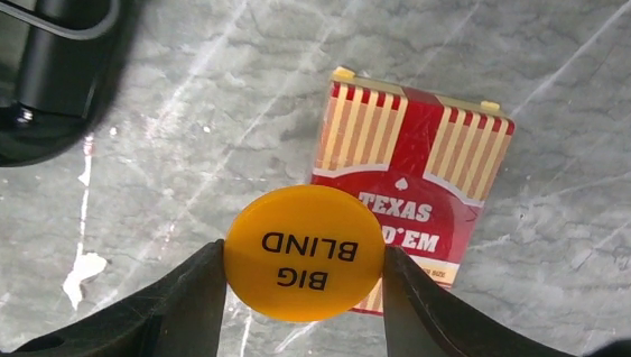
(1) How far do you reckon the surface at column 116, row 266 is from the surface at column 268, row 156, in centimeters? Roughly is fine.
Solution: 9 centimeters
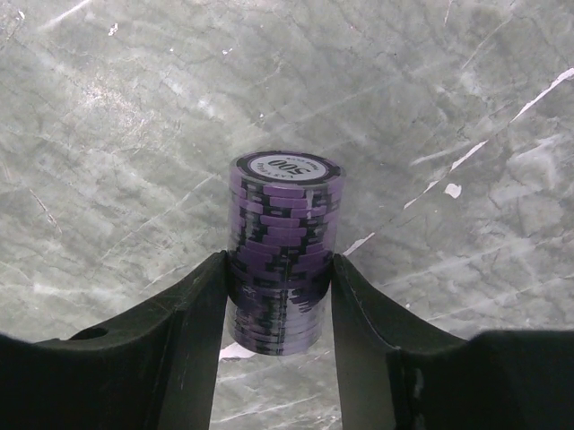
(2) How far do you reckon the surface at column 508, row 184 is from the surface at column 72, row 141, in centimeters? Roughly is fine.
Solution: 18 centimeters
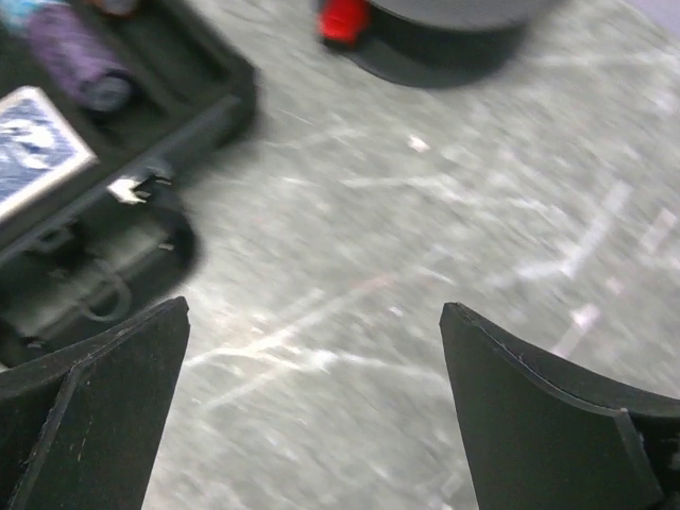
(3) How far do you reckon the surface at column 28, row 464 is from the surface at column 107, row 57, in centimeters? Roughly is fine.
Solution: 29 centimeters
